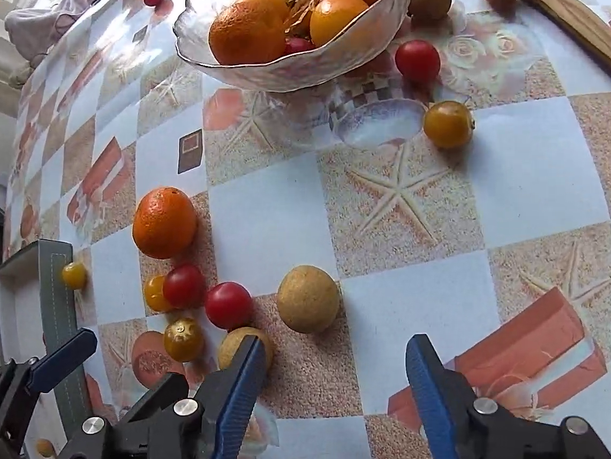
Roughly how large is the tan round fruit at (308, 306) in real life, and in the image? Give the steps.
Real span ≈ 2.7 cm
Edges: (308, 265), (308, 333)
Apparent span = 333 - 265 = 68 px
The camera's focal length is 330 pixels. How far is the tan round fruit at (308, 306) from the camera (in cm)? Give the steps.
Distance = focal length × real span / apparent span = 330 × 2.7 / 68 = 13.1 cm
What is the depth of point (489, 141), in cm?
12.9
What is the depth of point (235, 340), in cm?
13.8
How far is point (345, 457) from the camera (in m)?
0.140
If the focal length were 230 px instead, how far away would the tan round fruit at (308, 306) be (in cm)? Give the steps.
Distance = focal length × real span / apparent span = 230 × 2.7 / 68 = 9.1 cm
